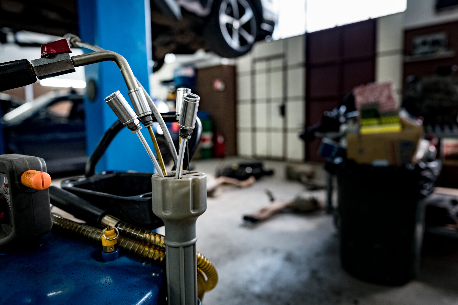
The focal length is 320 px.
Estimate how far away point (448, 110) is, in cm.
234.5
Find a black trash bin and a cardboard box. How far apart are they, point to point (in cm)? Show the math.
Black trash bin: at (382, 219), depth ≈ 199.0 cm
Cardboard box: at (385, 146), depth ≈ 196.1 cm
Gap across the image ≈ 45.2 cm
Depth gap = 199.0 − 196.1 = 2.9 cm
Straight-line distance = √(gap across the image² + depth gap²) = √(45.2² + 2.9²) = 45.3 cm
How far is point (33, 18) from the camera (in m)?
2.805
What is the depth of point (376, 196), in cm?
197.3
